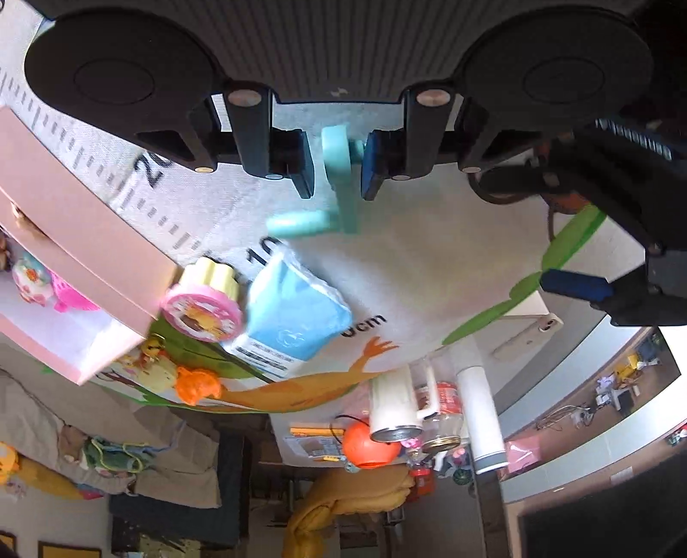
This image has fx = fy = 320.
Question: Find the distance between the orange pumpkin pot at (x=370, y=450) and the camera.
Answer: About 682 millimetres.

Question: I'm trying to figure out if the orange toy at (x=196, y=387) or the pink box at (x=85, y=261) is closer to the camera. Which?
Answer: The pink box.

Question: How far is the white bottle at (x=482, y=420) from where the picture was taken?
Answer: About 518 millimetres.

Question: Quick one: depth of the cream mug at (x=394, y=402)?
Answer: About 477 millimetres.

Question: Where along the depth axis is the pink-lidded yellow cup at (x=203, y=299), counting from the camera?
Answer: About 186 millimetres.

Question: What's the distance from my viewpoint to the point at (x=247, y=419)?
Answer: About 1423 millimetres.

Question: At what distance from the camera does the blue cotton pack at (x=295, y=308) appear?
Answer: About 206 millimetres.

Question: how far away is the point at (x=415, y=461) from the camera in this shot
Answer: About 868 millimetres.

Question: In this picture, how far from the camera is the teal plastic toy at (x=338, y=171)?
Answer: About 125 millimetres.

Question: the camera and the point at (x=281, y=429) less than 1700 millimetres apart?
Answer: Yep.

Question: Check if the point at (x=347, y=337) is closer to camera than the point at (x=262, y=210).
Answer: Nope.

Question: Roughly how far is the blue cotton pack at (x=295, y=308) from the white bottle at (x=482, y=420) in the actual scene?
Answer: About 510 millimetres.

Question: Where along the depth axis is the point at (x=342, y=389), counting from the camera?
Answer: About 589 millimetres.

